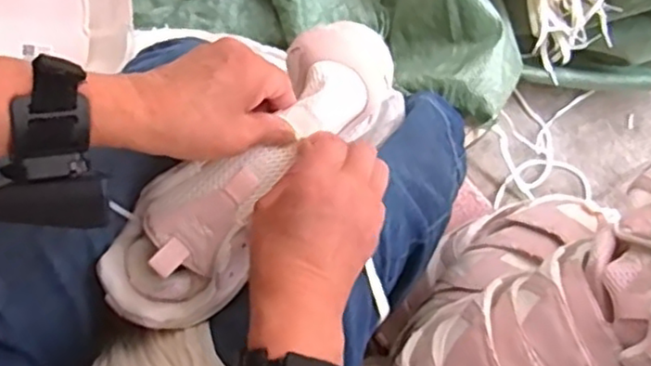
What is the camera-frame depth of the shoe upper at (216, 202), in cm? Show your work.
Opposite edges: (382, 37), (116, 313)
Real size across the view: about 26.0 cm
Size in pixels = sqrt((382 - 116)^2 + (313 - 37)^2) = 383 px
Focal length: about 660 px
Distance = focal length * real size / size in pixels = 660 * 26.0 / 383 = 44.8 cm
